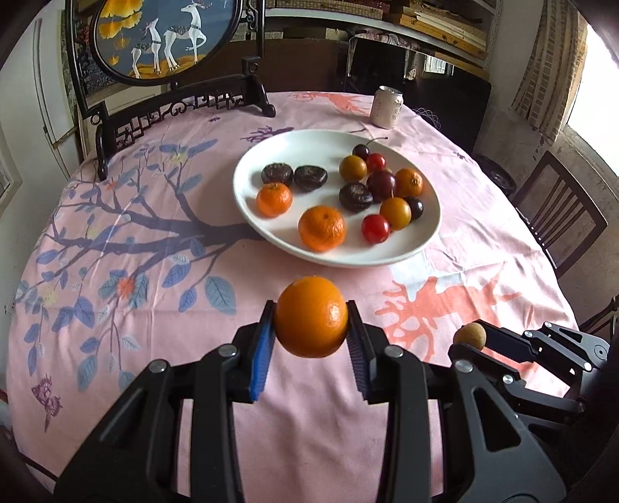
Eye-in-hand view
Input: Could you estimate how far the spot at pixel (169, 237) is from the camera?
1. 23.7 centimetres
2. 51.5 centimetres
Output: 1. 23.7 centimetres
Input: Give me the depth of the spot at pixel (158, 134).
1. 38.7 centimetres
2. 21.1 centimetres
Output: 1. 38.7 centimetres
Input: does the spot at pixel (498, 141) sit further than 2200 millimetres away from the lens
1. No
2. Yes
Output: 1. No
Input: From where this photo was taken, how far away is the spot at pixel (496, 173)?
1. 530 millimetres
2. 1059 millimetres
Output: 2. 1059 millimetres
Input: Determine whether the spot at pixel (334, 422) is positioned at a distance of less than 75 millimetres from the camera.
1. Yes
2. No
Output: 2. No
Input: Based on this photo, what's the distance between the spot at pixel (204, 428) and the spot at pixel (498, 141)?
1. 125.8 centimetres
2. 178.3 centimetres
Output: 2. 178.3 centimetres
